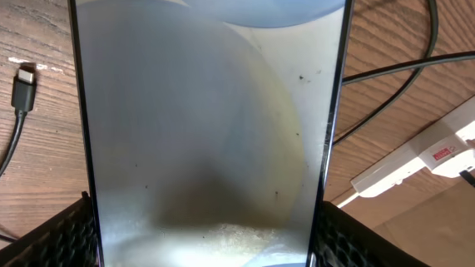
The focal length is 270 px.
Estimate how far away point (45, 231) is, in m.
0.067
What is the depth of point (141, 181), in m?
0.083
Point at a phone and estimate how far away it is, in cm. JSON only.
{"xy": [211, 43], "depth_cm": 7.0}
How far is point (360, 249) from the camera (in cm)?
6.6
